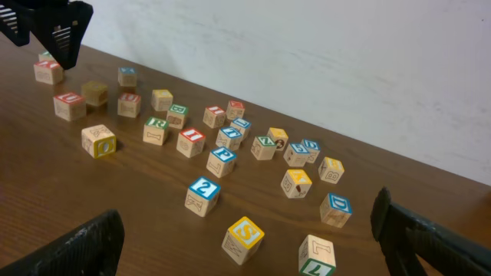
(1) Tell me if the butterfly block located at (295, 182) is wider than 0.018m. (yes/no)
Solution: Yes
(2) If you measured straight from the butterfly block located at (295, 182) to the cube located at (203, 191) with a ruler, what would you get (meters)? Roughly is fine. Digits only.
Solution: 0.14
(3) Depth reading at the butterfly block located at (295, 182) (meters)? Roughly is fine. Digits only.
Solution: 0.35
(4) Let me know the depth of the cube located at (203, 191). Measure in meters. Roughly is fine. Digits only.
Solution: 0.29
